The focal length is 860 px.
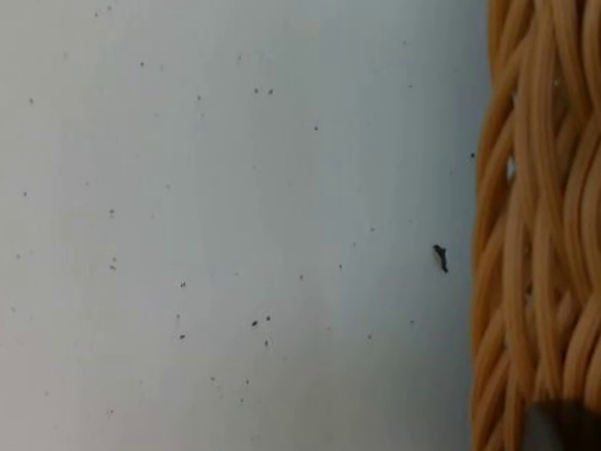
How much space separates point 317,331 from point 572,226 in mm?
104

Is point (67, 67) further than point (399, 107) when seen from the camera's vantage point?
No

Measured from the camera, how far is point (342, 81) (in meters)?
0.212

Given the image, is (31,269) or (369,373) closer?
(31,269)

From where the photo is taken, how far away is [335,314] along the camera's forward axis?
21.7 centimetres

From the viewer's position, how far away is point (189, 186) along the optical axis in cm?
19.0

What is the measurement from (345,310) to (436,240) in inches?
1.37

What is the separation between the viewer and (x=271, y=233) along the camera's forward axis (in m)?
0.204

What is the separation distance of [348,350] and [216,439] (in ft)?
0.137

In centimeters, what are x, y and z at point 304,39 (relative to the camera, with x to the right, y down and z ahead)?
(0.1, -4.4, 20.3)

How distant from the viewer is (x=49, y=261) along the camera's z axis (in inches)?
6.82

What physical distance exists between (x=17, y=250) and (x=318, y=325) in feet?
0.256

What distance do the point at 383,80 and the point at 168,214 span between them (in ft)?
0.225

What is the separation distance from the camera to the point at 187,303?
0.192 metres

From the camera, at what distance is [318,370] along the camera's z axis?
0.709ft

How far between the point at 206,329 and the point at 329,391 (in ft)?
0.136

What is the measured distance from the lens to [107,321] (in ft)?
0.596

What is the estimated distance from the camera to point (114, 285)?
0.182 m

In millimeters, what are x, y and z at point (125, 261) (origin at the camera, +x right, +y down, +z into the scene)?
(-37, 8, 183)

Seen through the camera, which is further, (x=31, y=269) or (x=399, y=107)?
(x=399, y=107)

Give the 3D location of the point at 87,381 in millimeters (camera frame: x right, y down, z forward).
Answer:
(-44, 33, 181)
